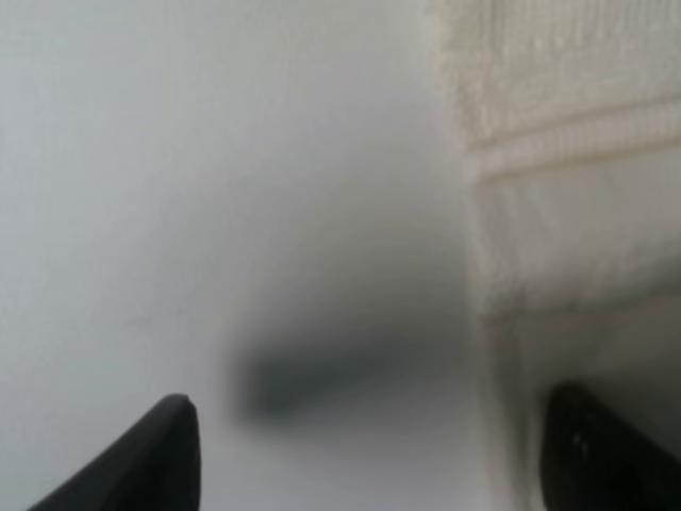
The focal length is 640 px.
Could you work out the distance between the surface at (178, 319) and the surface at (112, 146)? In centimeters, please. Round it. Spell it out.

three centimetres

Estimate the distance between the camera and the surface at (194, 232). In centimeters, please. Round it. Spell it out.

eleven centimetres

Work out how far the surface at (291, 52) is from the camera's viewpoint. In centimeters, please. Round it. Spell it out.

nine centimetres

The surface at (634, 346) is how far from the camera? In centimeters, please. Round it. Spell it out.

eleven centimetres

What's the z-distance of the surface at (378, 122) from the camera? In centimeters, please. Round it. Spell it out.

ten centimetres

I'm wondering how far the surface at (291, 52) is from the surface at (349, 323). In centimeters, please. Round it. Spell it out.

five centimetres

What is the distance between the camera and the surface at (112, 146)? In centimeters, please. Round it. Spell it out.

ten centimetres

